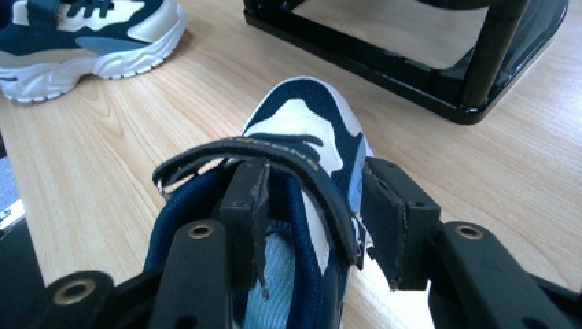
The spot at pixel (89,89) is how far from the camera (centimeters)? 33.1 centimeters from the camera.
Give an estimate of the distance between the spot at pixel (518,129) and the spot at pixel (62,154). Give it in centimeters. roughly 37.8 centimeters
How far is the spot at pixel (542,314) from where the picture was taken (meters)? The depth is 0.047 meters.
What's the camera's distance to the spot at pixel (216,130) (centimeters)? Close to 25.5 centimeters.
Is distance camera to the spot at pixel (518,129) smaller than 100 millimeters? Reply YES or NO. NO
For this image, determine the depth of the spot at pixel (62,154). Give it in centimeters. Estimated at 28.0 centimeters.
